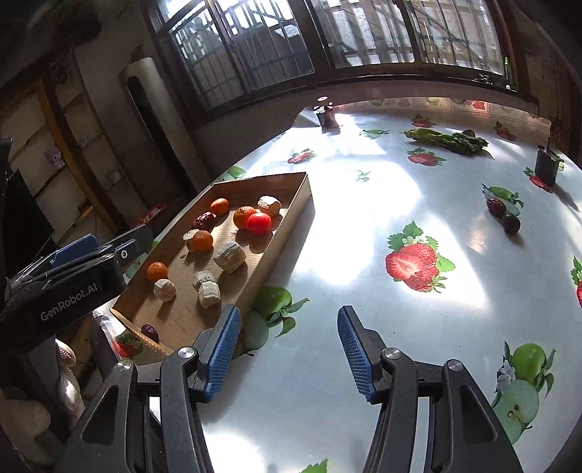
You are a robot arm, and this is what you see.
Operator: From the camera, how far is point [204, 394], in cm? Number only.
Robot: 6.2
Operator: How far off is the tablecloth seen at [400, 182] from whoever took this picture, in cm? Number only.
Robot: 29.4
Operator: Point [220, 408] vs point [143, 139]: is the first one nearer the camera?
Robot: yep
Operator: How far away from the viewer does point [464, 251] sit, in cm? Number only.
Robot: 18.0
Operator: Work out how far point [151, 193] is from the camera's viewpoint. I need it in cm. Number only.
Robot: 168.2
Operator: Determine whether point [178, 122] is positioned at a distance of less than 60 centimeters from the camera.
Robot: nope
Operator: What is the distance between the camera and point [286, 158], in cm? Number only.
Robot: 50.0
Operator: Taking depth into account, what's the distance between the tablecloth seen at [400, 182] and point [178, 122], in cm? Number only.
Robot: 196.7
